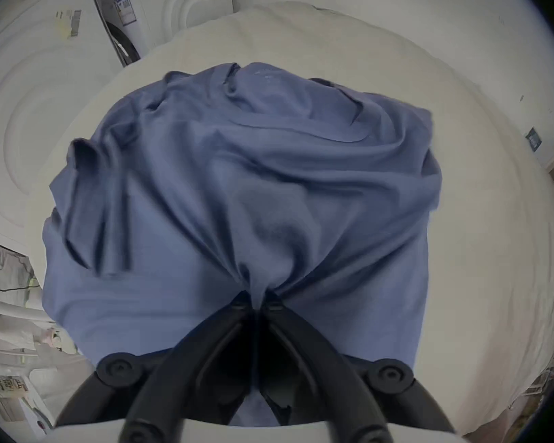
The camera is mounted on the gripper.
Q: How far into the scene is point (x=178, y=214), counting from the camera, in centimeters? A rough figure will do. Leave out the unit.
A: 11
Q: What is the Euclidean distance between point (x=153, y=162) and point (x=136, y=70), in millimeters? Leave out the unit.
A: 300
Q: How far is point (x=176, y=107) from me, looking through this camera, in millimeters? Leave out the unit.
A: 135
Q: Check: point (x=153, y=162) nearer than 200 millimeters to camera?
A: Yes
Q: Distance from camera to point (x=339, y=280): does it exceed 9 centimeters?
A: Yes
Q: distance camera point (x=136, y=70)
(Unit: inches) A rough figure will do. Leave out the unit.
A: 8
